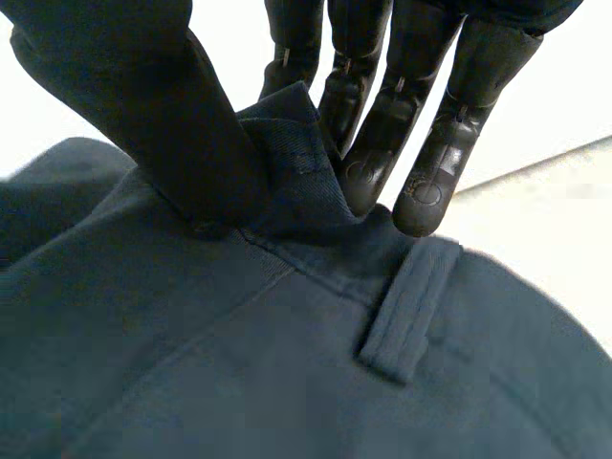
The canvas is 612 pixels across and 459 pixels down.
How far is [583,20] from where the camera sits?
0.619 m

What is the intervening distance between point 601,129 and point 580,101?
79mm

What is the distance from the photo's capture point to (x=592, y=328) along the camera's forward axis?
55.5cm

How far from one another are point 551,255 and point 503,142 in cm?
25.7

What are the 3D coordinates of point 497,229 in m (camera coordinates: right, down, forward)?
(0.387, 0.005, 0.744)

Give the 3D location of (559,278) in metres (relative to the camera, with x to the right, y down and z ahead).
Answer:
(0.429, 0.087, 0.623)

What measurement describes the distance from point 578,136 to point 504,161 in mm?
142

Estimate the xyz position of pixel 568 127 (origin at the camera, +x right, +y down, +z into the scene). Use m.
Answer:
(0.537, -0.199, 0.753)

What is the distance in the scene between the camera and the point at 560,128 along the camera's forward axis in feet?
2.490

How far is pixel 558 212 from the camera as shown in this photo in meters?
0.697

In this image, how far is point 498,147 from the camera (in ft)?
2.573

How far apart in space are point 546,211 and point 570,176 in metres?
0.095

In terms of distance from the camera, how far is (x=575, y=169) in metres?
0.737

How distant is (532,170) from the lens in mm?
787

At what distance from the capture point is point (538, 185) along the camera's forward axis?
2.480 feet

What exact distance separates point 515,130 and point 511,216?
0.178 meters

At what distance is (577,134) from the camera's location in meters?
0.756

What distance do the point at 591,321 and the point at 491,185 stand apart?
0.350m
